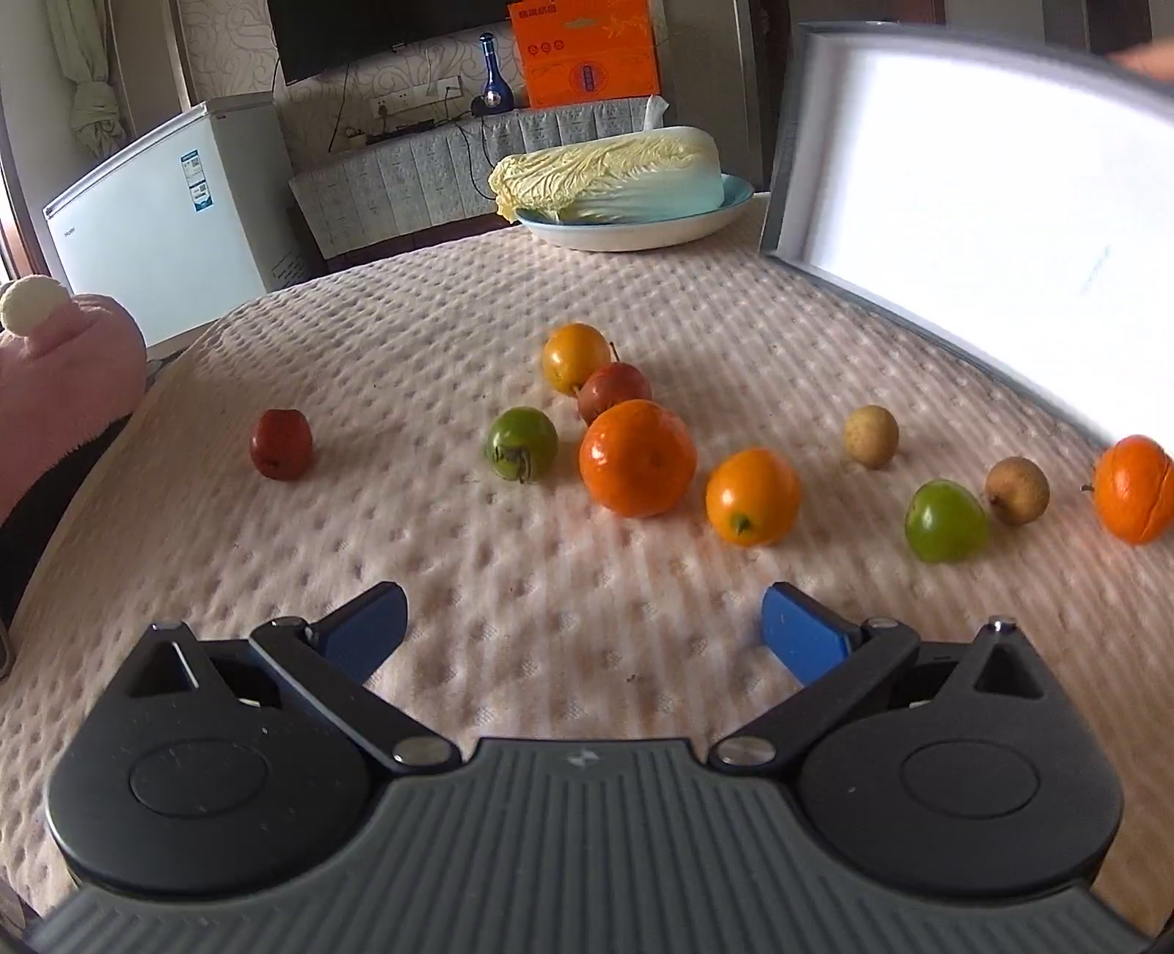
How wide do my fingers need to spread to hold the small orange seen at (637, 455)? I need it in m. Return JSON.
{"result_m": 0.039}
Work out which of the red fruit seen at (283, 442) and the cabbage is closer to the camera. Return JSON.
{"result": "red fruit"}
